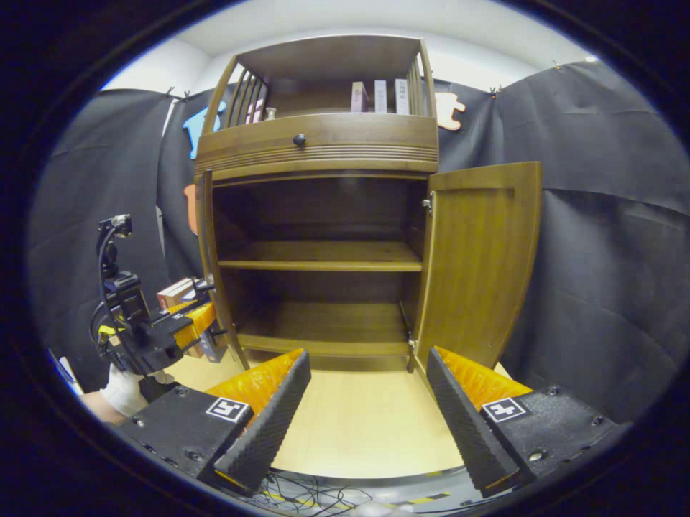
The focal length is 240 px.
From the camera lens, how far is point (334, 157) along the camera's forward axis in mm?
432

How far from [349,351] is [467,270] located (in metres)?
0.439

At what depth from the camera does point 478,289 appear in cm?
28.8

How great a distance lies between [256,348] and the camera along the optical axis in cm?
61.1

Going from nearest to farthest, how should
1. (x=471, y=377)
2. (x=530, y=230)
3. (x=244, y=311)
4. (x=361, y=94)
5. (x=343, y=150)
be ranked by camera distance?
(x=471, y=377)
(x=530, y=230)
(x=343, y=150)
(x=361, y=94)
(x=244, y=311)

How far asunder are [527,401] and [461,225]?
1.080ft

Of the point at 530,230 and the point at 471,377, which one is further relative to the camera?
the point at 530,230

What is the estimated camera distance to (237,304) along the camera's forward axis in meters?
0.705

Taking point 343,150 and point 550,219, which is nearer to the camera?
point 343,150

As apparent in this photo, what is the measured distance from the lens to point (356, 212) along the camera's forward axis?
2.762 ft

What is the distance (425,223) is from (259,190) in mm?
638

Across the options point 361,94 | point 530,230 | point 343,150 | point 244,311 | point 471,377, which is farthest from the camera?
point 244,311

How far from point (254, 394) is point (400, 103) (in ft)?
2.748

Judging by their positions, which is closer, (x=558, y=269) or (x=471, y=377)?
(x=471, y=377)

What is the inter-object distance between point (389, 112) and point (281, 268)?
0.670m

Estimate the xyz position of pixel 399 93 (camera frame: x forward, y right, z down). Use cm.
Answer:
(55.8, 16.3, -62.9)

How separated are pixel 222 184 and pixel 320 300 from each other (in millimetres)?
650

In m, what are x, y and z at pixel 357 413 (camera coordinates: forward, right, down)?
(0.452, 0.020, 0.444)

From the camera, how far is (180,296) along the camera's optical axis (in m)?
0.565

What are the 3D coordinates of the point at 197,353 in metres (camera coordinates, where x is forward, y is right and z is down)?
(0.638, -0.550, 0.381)

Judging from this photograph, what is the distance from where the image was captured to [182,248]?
90.4 cm

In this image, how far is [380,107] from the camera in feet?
1.883

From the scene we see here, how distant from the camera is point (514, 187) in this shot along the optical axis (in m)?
0.196
